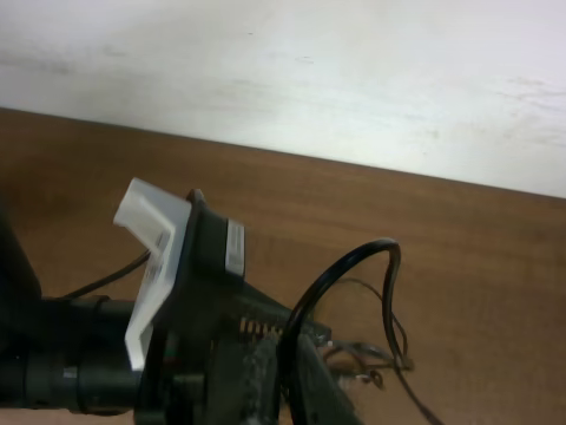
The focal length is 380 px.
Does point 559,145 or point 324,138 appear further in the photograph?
point 324,138

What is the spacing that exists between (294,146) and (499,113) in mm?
299

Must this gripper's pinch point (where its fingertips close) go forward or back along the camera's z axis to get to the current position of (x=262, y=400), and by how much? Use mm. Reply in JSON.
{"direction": "back", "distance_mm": 33}

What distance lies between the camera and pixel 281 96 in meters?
0.531

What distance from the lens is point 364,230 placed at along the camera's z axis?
56.9cm

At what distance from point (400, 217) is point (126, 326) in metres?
0.459

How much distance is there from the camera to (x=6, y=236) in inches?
6.02

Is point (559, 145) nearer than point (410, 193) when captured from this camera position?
Yes

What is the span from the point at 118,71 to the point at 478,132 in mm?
521

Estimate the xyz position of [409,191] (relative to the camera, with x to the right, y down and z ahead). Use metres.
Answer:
(0.198, -0.032, 0.591)

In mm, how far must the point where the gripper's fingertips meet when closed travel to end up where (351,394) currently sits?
430

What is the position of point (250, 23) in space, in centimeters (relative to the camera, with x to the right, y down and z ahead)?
(-3.7, -21.7, 43.8)

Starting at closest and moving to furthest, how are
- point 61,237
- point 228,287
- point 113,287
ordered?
1. point 228,287
2. point 113,287
3. point 61,237

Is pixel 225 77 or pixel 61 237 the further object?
pixel 61 237

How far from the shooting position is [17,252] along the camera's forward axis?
0.530ft

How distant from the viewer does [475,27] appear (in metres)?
0.372

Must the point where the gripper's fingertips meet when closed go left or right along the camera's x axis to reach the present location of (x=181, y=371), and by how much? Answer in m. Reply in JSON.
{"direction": "left", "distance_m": 0.049}

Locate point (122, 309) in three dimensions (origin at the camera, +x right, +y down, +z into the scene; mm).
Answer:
(-85, 52, 205)

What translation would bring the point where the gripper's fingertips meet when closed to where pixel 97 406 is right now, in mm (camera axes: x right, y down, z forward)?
(-91, 59, 90)

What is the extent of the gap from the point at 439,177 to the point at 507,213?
0.363 feet

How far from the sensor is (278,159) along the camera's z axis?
2.105 ft

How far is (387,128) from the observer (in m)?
0.532

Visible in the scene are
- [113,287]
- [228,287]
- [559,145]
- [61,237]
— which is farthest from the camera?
[61,237]

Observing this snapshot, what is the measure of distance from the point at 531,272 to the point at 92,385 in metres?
0.547

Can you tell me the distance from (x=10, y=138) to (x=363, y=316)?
0.712 m

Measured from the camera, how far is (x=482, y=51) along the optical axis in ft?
1.288

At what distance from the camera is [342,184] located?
0.608m
